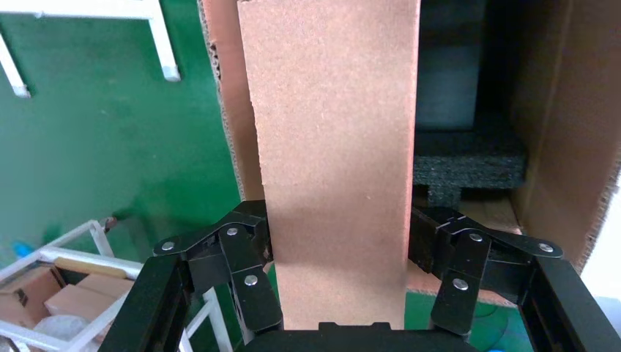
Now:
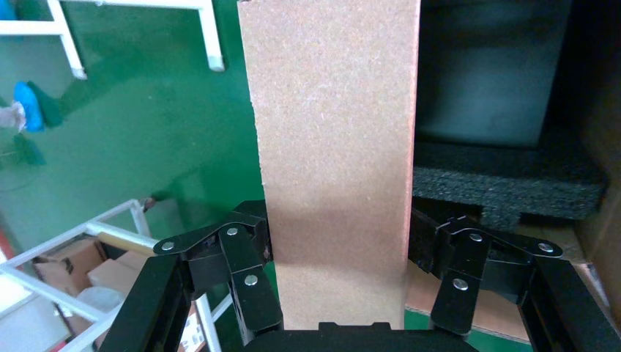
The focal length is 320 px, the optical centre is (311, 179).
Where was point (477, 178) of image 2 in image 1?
[420, 159]
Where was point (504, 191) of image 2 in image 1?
[445, 169]
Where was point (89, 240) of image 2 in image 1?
[44, 267]
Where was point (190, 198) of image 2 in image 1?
[154, 215]
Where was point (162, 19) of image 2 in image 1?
[110, 31]
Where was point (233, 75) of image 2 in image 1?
[191, 85]
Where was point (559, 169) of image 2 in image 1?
[489, 145]
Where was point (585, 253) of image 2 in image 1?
[517, 218]
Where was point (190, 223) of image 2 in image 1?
[156, 239]
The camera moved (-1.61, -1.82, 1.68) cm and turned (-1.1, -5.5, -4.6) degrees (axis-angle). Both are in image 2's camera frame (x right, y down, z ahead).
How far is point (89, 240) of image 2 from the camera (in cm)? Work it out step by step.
Same point in image 1: (44, 267)
Lens distortion: small
Corrected for the turn = (44, 267) rotated by (1.1, 5.5, 4.6) degrees = (88, 236)
Parallax in y = 236 - 240 = -4 px, too small to triangulate
Depth ≈ 150.4 cm
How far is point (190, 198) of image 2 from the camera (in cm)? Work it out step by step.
Same point in image 1: (154, 215)
Lens distortion: small
Corrected for the turn = (154, 215) rotated by (1.1, 5.5, 4.6) degrees = (189, 196)
Parallax in y = 196 - 198 = -2 px, too small to triangulate
Depth ≈ 186.3 cm
